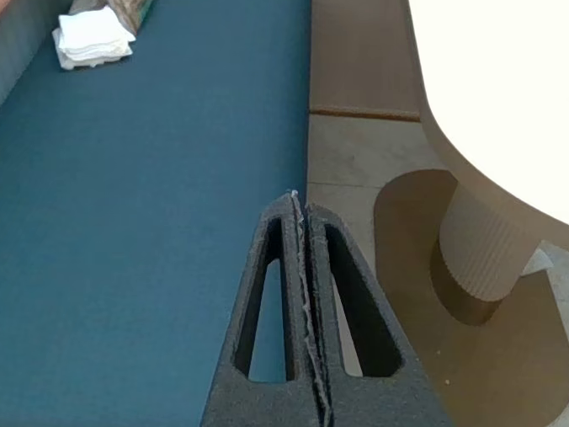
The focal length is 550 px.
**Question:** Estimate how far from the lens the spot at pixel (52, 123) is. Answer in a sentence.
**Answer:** The camera's distance to the spot at pixel (52, 123) comes out to 89.2 cm.

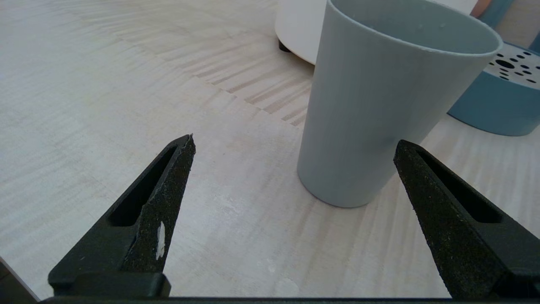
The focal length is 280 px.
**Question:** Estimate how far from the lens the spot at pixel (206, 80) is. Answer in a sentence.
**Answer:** The camera's distance to the spot at pixel (206, 80) comes out to 29.2 cm.

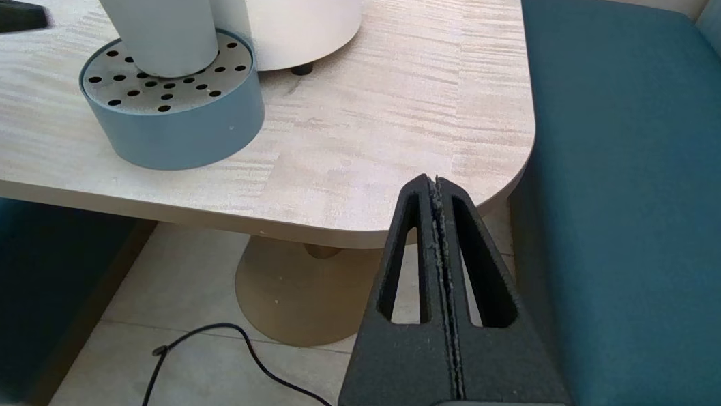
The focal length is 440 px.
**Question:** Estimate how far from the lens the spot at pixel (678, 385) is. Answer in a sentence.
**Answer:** The camera's distance to the spot at pixel (678, 385) comes out to 49.2 cm.

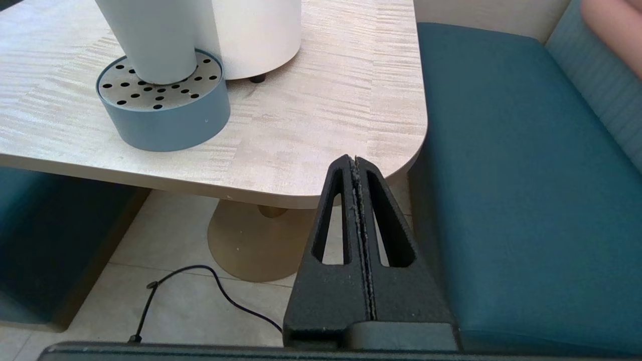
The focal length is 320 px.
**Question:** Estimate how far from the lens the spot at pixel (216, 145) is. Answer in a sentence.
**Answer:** The camera's distance to the spot at pixel (216, 145) comes out to 32.1 cm.

